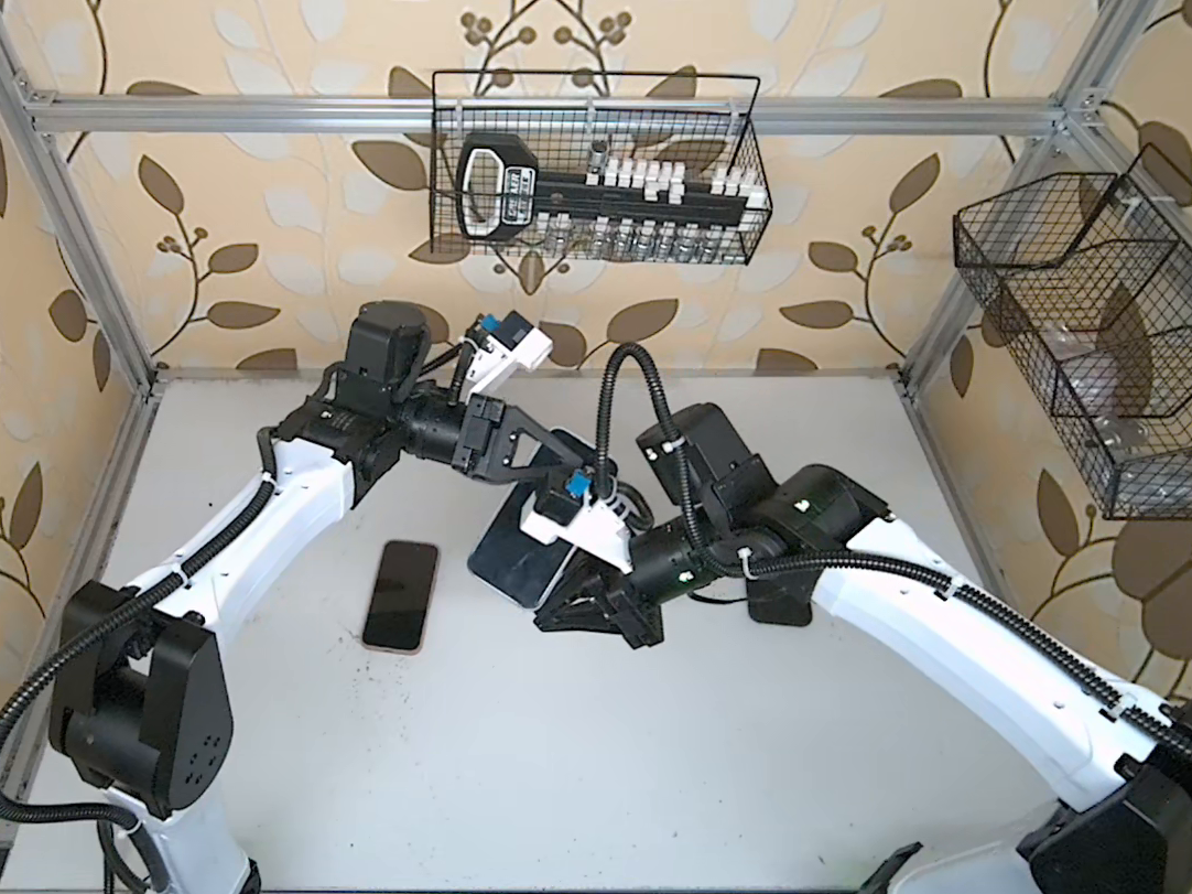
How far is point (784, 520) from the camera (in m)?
0.523
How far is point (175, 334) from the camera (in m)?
1.218
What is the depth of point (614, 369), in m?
0.598
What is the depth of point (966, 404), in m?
1.157
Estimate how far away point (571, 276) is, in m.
1.124
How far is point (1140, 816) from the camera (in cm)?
39.3
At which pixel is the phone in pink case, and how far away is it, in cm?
(399, 609), 96.9 cm
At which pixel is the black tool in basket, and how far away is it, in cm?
(502, 194), 85.3 cm
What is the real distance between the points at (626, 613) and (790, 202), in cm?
68.3
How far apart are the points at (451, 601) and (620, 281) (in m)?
0.503
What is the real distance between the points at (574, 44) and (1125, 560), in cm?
81.8
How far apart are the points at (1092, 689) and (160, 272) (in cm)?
110.2
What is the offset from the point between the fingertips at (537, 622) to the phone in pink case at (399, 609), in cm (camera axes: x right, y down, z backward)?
-14.5, 4.0, -27.5
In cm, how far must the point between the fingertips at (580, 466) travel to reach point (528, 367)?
9.7
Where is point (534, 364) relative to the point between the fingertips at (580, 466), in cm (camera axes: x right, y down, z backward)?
-3.7, -8.9, -1.7
